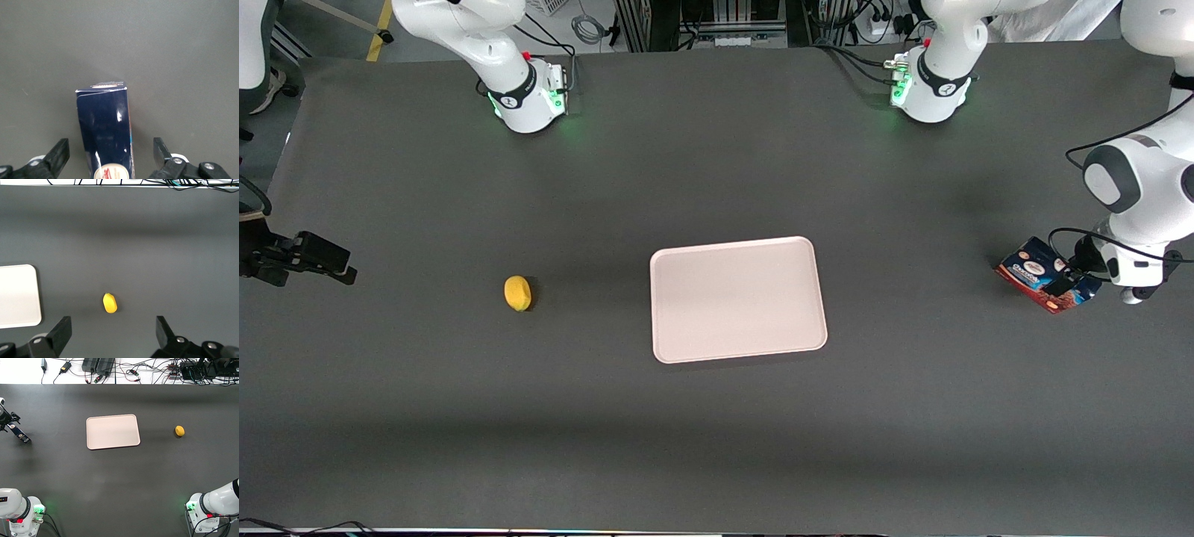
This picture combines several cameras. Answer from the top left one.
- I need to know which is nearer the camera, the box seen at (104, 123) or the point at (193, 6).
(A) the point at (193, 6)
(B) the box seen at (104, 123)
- B
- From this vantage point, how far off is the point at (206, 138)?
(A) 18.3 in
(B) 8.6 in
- B
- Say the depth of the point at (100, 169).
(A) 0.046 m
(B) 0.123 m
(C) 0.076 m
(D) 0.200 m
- B
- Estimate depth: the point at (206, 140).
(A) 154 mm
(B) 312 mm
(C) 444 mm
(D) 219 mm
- D
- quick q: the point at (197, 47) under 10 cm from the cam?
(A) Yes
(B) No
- B
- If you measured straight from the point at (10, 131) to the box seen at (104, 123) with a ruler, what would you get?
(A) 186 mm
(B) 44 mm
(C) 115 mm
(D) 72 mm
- A
